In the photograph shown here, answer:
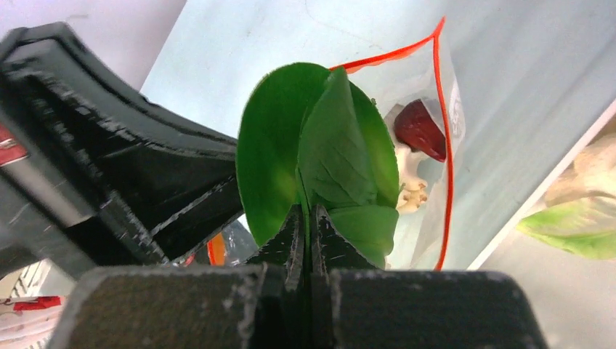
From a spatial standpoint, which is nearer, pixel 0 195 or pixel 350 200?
pixel 0 195

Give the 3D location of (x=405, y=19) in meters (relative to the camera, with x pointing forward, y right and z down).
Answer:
(0.383, 0.117, -0.192)

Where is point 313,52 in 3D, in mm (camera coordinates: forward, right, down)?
(438, 4, -173)

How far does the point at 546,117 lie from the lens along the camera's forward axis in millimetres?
310

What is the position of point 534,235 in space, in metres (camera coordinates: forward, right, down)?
(0.269, 0.195, 0.052)

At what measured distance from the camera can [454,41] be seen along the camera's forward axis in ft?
1.17

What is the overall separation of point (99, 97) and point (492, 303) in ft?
0.42

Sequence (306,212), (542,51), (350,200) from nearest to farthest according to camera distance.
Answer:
1. (306,212)
2. (350,200)
3. (542,51)

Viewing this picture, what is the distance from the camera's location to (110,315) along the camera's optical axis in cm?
3.2

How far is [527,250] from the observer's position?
30.6 cm

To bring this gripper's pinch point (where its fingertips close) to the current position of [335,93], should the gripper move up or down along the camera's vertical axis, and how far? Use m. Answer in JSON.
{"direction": "up", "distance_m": 0.054}

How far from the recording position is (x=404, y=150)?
34.1 centimetres

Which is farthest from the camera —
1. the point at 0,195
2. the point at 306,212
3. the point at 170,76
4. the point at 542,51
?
the point at 170,76

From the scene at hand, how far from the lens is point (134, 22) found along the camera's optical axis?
0.56 metres

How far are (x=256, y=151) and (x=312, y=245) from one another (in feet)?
0.21

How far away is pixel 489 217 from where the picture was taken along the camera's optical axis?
325 millimetres

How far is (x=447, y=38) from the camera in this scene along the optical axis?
0.36 m

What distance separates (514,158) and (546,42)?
0.12m

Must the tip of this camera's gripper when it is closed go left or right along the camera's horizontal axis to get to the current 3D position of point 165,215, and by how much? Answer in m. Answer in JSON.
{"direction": "left", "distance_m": 0.066}

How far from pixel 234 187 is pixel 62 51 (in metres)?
0.09

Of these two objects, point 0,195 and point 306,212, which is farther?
point 306,212

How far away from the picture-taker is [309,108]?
0.472 feet

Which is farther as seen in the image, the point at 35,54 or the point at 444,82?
the point at 444,82

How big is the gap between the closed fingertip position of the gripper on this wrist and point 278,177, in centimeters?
2.2

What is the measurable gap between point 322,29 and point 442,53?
167mm

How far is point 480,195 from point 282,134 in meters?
0.27

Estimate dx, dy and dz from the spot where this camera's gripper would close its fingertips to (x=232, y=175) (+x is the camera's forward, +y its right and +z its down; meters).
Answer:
(0.005, -0.038, -0.017)
